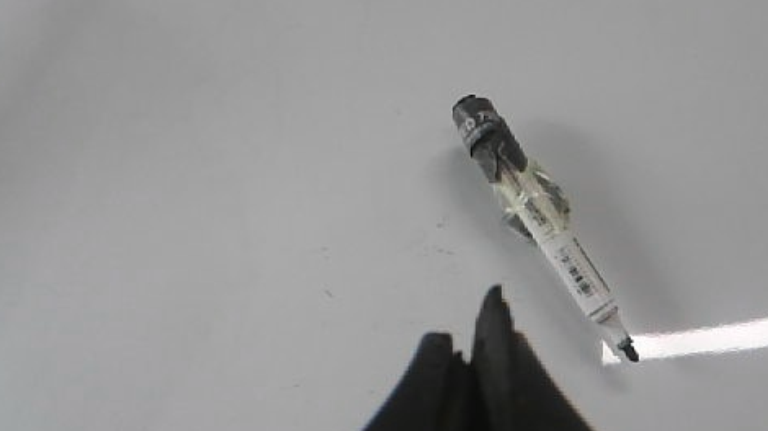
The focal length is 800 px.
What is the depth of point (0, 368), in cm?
38.4
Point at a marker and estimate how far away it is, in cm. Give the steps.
Position in the image: (535, 206)
Edge pixels: (454, 106), (618, 312)
Size in the image = √((618 - 454)² + (312 - 106)²) = 263 px
Actual size ≈ 11.7 cm
Depth = focal length · actual size / size in the image = 800 · 11.7 / 263 = 35.6 cm
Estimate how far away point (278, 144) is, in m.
0.40
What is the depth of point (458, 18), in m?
0.41
